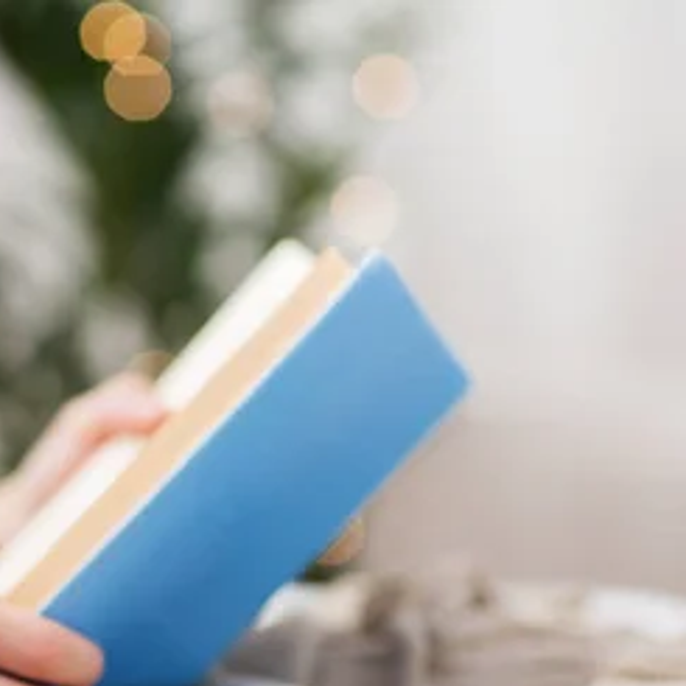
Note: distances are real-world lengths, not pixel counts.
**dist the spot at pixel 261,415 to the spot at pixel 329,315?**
That's roughly 0.05 m.

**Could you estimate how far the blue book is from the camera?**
Looks like 1.20 m.

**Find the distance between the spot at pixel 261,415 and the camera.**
The camera is 1.20 m from the spot at pixel 261,415.

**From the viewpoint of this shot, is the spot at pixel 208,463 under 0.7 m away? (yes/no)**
No.

